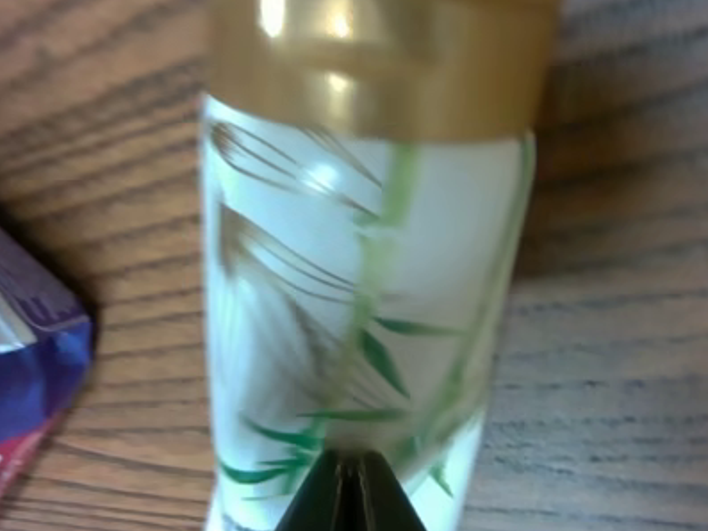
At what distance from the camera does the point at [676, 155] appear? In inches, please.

3.9

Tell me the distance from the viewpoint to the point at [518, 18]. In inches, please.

3.8

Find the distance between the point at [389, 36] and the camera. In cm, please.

9.5

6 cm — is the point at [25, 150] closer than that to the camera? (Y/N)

N

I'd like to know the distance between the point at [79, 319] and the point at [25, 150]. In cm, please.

4.4

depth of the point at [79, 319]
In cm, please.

13.7

